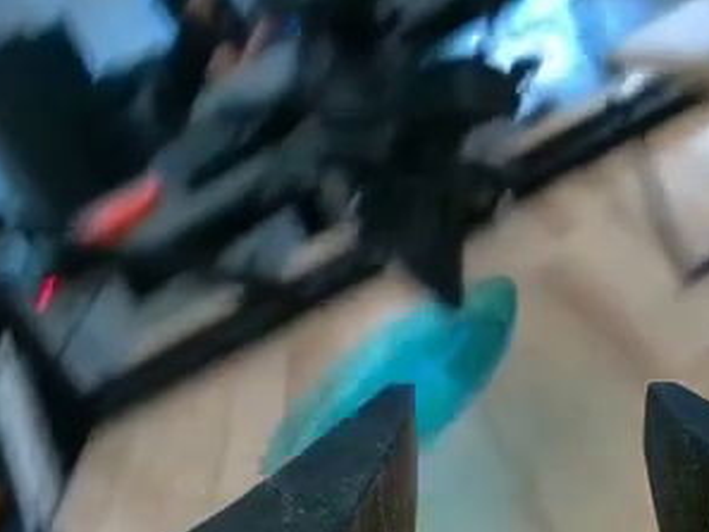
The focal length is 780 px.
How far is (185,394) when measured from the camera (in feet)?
2.19

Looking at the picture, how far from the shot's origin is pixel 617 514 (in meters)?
0.32

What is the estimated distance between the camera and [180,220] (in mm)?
985

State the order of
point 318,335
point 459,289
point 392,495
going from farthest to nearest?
1. point 318,335
2. point 459,289
3. point 392,495

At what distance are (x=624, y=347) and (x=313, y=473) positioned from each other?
36.9cm

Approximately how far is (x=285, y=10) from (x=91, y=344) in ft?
1.68

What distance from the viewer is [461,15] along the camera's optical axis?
1.06 metres

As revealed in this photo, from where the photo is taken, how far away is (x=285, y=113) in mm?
1088

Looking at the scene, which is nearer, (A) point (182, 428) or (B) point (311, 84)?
(B) point (311, 84)

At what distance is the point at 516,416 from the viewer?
0.41 m

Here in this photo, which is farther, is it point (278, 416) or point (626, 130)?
point (626, 130)

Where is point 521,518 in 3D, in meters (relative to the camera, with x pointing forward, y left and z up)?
(0.344, -0.077, -0.116)

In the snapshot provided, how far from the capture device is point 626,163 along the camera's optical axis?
61.5 centimetres

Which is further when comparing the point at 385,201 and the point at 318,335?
the point at 318,335

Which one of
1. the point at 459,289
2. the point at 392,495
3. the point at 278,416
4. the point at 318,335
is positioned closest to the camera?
the point at 392,495

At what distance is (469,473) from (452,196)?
166 mm

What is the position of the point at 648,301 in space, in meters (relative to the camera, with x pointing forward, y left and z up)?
(0.437, -0.173, -0.021)

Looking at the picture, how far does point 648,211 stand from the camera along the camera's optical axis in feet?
1.73

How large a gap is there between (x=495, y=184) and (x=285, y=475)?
618 mm

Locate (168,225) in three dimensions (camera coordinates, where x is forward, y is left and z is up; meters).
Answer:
(0.988, 0.223, 0.049)

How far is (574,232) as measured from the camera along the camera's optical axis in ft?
1.83

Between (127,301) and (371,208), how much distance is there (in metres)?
0.56

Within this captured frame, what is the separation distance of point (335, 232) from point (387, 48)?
38.2cm
